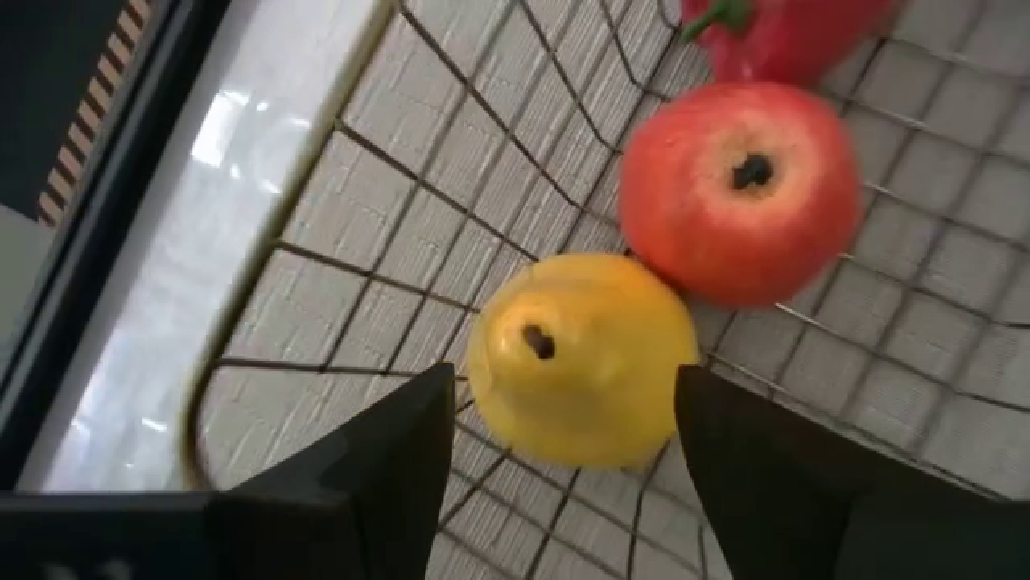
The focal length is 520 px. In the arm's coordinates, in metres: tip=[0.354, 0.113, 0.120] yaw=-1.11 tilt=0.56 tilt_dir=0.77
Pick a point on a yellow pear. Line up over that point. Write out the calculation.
Yellow pear: pixel (583, 358)
Where the gripper would land: (578, 386)
Error right in the picture ≈ 0.001 m
Error up in the picture ≈ 0.007 m
Picture right, in the arm's axes = (cos(yaw), sin(yaw)) = (cos(-1.11), sin(-1.11)) = (0.445, -0.896)
Picture up, in the arm's axes = (-sin(yaw), cos(yaw)) = (0.896, 0.445)
Move = error right * picture right + error up * picture up = 0.001 * (0.445, -0.896) + 0.007 * (0.896, 0.445) = (0.007, 0.002) m
Goal = tip + move = (0.354, 0.113) + (0.007, 0.002) = (0.361, 0.115) m
Distance to move = sqrt(0.007^2 + 0.002^2) = 0.007 m
Lined up before the move (within 0.02 m)? 0.007 < 0.02, so yes
